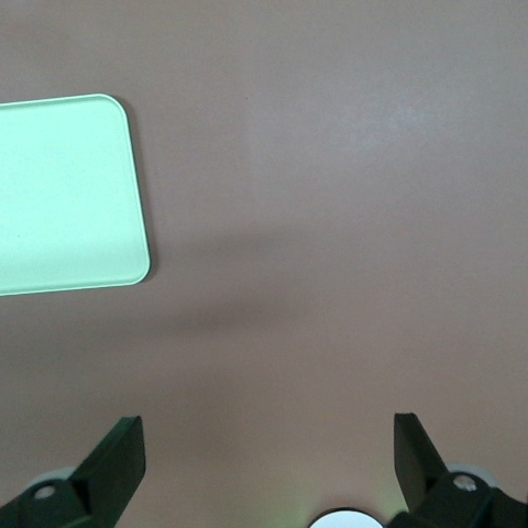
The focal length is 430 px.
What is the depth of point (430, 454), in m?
0.118
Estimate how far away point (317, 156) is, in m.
0.585
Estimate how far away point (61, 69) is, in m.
0.569
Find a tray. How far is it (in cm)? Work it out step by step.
Position in the image: (42, 202)
Endpoints: (31, 102), (47, 290)
Size in pixels = √((47 - 31)² + (290 - 102)²) = 189 px
Physical size ≈ 26.6 cm
Depth = focal length × physical size / size in pixels = 430 × 26.6 / 189 = 60.5 cm
